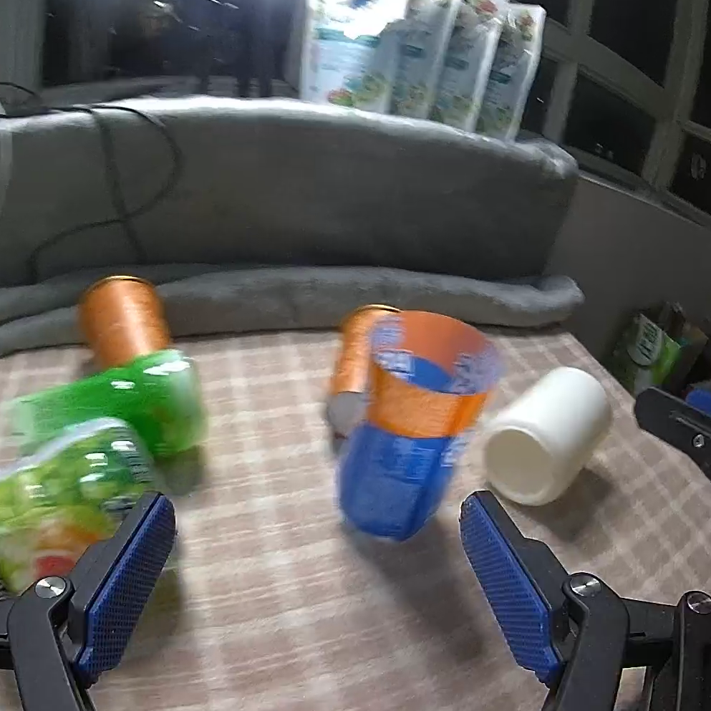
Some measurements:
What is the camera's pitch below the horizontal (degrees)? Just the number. 35
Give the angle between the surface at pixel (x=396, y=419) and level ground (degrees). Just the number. 88
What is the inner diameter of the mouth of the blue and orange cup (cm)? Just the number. 5.8
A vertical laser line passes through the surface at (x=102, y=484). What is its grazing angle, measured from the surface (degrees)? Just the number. 68
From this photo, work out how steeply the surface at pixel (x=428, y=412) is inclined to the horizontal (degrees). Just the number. 88
